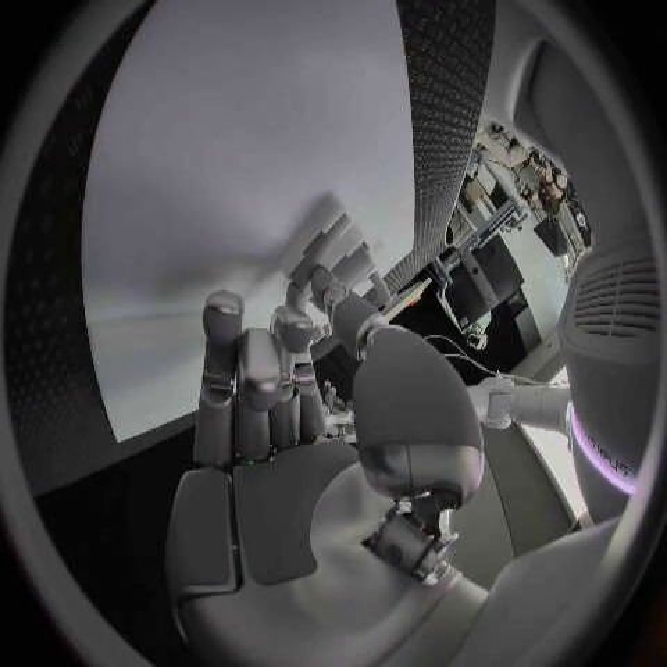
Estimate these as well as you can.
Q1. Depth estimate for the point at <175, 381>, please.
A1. The scene depth at the point at <175, 381> is 6.1 inches.

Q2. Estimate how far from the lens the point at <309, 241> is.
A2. Along the camera's viewing axis, the point at <309, 241> is 4.6 inches out.

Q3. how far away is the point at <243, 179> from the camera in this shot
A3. The range from the camera to the point at <243, 179> is 2.6 inches.

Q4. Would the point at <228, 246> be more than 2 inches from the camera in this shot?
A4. Yes.

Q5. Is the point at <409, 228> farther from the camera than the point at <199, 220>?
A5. Yes.

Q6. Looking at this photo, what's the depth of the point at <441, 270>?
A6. The camera sees the point at <441, 270> at a depth of 39.6 inches.

